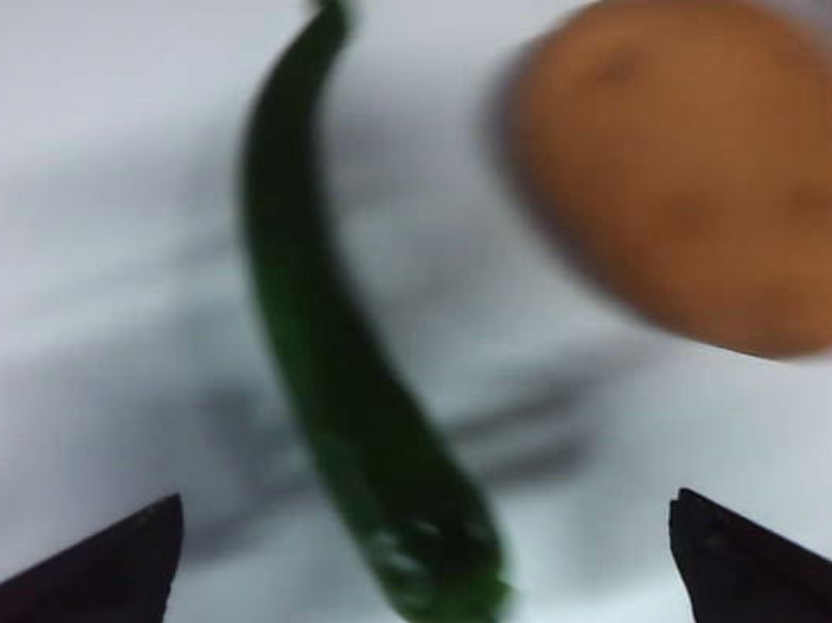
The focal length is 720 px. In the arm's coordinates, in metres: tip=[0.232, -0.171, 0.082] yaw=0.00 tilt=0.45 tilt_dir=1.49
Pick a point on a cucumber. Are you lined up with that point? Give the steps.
Cucumber: at (364, 410)
Going straight down, the gripper lands at: (425, 505)
Error right in the picture ≈ -0.014 m
Error up in the picture ≈ 0.020 m
Picture right, in the arm's axes = (cos(yaw), sin(yaw)) = (cos(0.00), sin(0.00)) = (1.000, 0.000)
Picture up, in the arm's axes = (-sin(yaw), cos(yaw)) = (0.000, 1.000)
Move = error right · picture right + error up · picture up = -0.014 · (1.000, 0.000) + 0.020 · (0.000, 1.000) = (-0.014, 0.020) m
Target = tip + move = (0.232, -0.171) + (-0.014, 0.020) = (0.218, -0.151) m
Distance to move = √((-0.014)² + 0.020²) = 0.024 m
Lined up (within 0.02 m)? 0.024 ≥ 0.02, so no
